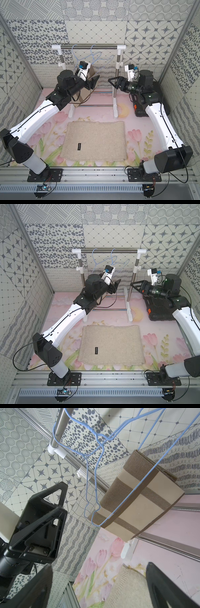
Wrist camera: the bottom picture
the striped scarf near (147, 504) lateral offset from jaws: 17.4 cm to the right.
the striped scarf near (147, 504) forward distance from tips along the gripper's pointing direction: 30.0 cm.
